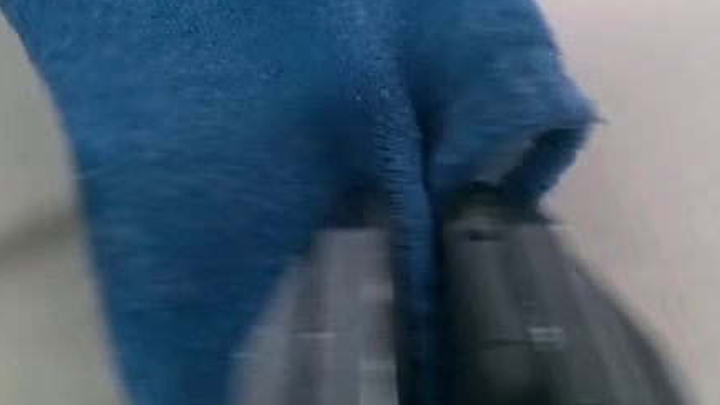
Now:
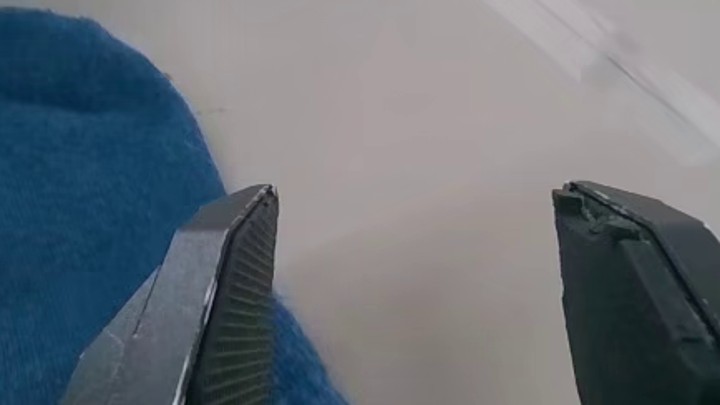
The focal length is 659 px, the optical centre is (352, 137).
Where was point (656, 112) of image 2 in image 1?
out of view
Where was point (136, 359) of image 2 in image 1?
on the gripper
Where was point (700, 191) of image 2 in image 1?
out of view
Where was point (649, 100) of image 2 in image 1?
out of view
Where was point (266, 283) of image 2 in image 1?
on the gripper
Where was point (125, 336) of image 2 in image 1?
on the gripper
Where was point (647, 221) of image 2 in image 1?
on the gripper
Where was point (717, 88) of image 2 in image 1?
out of view
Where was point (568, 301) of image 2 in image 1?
on the gripper
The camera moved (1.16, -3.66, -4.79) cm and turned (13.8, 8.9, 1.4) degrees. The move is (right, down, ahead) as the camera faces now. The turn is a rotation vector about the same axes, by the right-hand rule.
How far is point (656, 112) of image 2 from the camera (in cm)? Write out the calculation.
Match in image 1: out of view, so can't triangulate
Estimated depth ≈ 29.8 cm
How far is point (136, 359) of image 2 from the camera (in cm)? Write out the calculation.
Match in image 1: it moves with the camera, so can't triangulate
Estimated depth ≈ 6.3 cm
